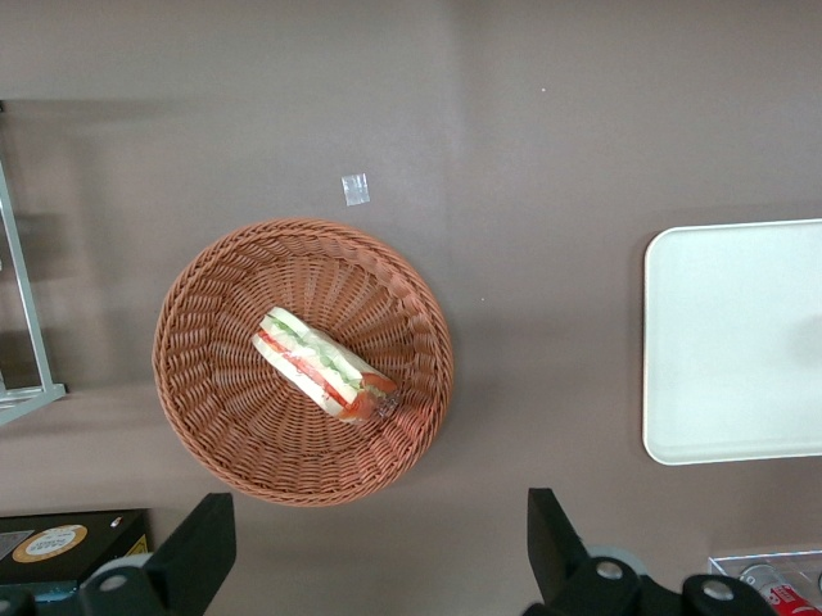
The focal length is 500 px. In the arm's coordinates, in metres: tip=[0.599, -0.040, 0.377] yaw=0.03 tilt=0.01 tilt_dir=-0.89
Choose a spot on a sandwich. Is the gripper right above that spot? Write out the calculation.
Sandwich: pixel (324, 366)
Spot straight below the gripper: (399, 306)
Error right in the picture ≈ -0.066 m
Error up in the picture ≈ -0.041 m
Picture right, in the arm's axes = (cos(yaw), sin(yaw)) = (cos(0.03), sin(0.03)) = (1.000, 0.030)
Picture up, in the arm's axes = (-sin(yaw), cos(yaw)) = (-0.030, 1.000)
Move = error right × picture right + error up × picture up = -0.066 × (1.000, 0.030) + (-0.041) × (-0.030, 1.000) = (-0.065, -0.043) m
Goal = tip + move = (0.599, -0.040) + (-0.065, -0.043) = (0.534, -0.083) m
Distance to move = √((-0.065)² + (-0.043)²) = 0.078 m
Lined up (within 0.02 m)? 0.078 ≥ 0.02, so no
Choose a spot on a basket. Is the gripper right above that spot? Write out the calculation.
Basket: pixel (220, 425)
Spot straight below the gripper: (399, 306)
Error right in the picture ≈ -0.195 m
Error up in the picture ≈ -0.125 m
Picture right, in the arm's axes = (cos(yaw), sin(yaw)) = (cos(0.03), sin(0.03)) = (1.000, 0.030)
Picture up, in the arm's axes = (-sin(yaw), cos(yaw)) = (-0.030, 1.000)
Move = error right × picture right + error up × picture up = -0.195 × (1.000, 0.030) + (-0.125) × (-0.030, 1.000) = (-0.191, -0.131) m
Goal = tip + move = (0.599, -0.040) + (-0.191, -0.131) = (0.408, -0.171) m
Distance to move = √((-0.191)² + (-0.131)²) = 0.232 m
Lined up (within 0.02 m)? 0.232 ≥ 0.02, so no
